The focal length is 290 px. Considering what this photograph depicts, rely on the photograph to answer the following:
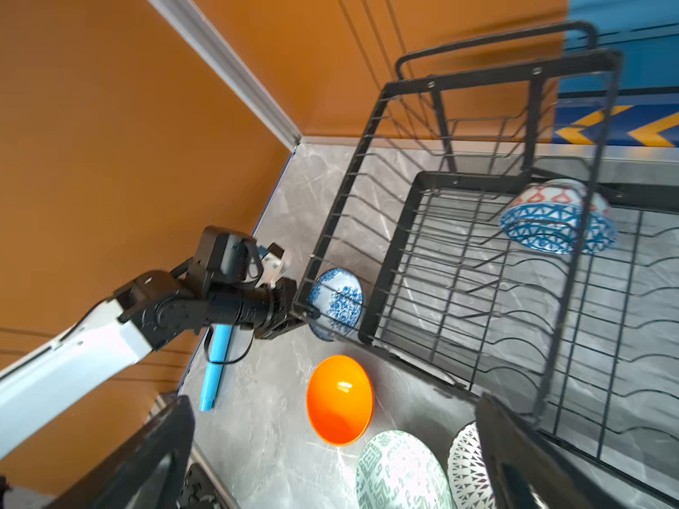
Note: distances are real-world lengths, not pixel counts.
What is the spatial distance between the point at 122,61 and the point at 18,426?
550mm

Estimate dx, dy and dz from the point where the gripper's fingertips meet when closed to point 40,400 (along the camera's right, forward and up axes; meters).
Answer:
(-0.275, 0.167, -0.079)

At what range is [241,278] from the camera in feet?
1.283

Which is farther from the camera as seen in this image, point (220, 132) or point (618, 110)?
point (220, 132)

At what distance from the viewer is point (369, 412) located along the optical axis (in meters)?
0.408

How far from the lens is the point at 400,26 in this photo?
409 mm

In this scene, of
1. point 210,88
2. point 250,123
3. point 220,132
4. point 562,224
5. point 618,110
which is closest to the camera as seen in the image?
point 562,224

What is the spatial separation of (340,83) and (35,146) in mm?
534

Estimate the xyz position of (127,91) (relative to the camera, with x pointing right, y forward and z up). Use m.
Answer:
(-0.401, 0.522, 0.289)

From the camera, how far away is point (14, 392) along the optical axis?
250 mm

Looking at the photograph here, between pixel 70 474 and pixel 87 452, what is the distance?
0.140 ft

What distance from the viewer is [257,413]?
0.555 m

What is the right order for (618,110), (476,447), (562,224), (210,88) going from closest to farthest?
(562,224), (476,447), (618,110), (210,88)

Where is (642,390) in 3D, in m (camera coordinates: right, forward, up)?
(0.324, 0.317, -0.136)

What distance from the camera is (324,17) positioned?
0.447 m

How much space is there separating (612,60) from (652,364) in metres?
0.305

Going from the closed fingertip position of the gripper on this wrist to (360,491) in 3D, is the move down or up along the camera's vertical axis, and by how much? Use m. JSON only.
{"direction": "down", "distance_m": 0.238}

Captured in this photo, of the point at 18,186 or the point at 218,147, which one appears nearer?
the point at 18,186

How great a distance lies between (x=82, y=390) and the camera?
0.934 ft

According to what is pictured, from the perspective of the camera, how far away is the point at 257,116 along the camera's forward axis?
0.739m

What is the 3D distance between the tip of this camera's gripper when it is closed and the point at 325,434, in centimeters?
39.0

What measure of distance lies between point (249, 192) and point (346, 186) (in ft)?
1.753

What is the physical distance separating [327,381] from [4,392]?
1.179ft

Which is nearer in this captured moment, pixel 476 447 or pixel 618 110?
pixel 476 447

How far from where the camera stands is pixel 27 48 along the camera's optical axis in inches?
16.42

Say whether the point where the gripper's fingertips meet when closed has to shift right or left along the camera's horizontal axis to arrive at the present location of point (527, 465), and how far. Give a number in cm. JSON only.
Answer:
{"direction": "right", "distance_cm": 5.0}

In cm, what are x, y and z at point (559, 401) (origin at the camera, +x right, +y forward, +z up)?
(25.6, 34.3, -16.0)
